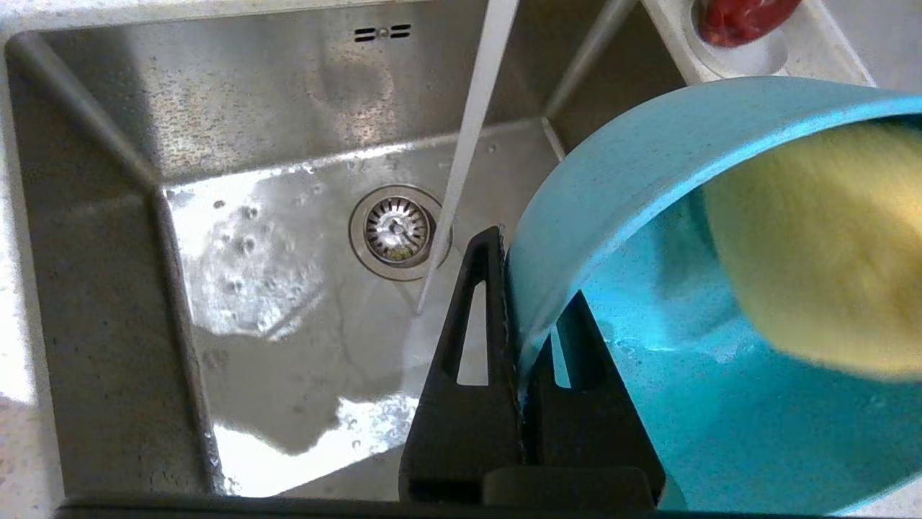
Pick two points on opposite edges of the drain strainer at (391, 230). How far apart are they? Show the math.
Physical span ≈ 10.9 cm
Opposite edges: (382, 276), (401, 185)
Span in pixels = √((401 − 382)² + (276 − 185)²) = 93 px
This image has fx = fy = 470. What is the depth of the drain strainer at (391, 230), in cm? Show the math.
Distance from the camera = focal length × physical span ÷ span in pixels = 470 × 10.9 ÷ 93 = 55.1 cm
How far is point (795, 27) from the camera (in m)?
0.39
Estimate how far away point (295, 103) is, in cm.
43.4
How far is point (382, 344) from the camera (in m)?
0.49
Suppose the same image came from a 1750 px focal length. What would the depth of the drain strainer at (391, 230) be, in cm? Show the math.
Distance from the camera = focal length × physical span ÷ span in pixels = 1750 × 10.9 ÷ 93 = 205.1 cm
